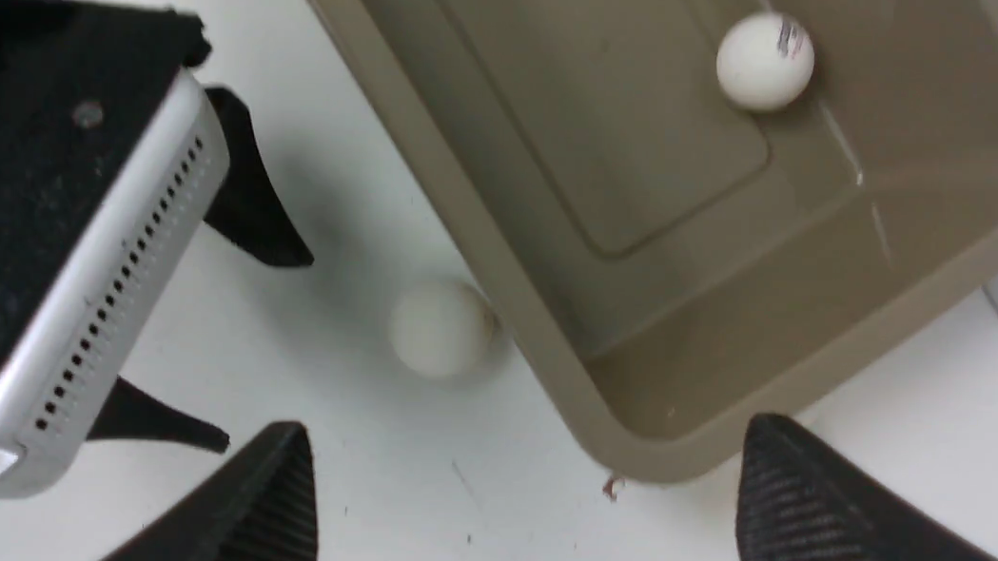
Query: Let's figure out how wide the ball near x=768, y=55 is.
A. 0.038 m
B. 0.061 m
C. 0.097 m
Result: A
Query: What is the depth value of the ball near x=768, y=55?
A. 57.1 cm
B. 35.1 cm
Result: B
